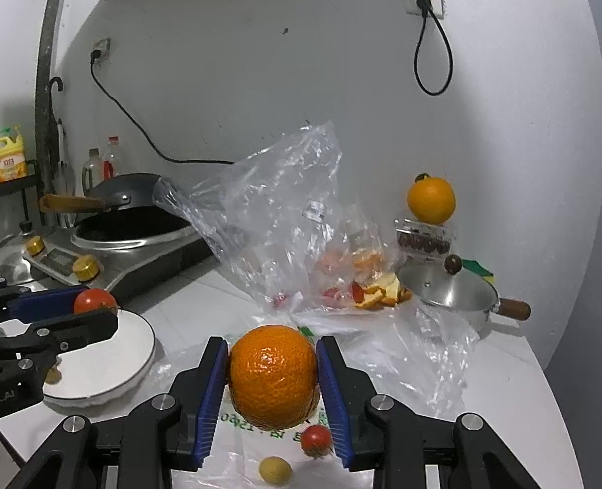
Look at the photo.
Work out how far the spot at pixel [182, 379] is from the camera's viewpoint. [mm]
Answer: It's about 86 mm away.
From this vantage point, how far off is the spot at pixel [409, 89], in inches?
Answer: Estimated at 23.4 in.
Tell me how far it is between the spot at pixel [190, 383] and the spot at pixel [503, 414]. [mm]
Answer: I get 355 mm.
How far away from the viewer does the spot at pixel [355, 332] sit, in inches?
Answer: 13.1 in or so.
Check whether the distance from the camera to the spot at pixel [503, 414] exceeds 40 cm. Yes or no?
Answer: no
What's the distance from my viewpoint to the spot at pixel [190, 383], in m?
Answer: It's 0.084 m away.
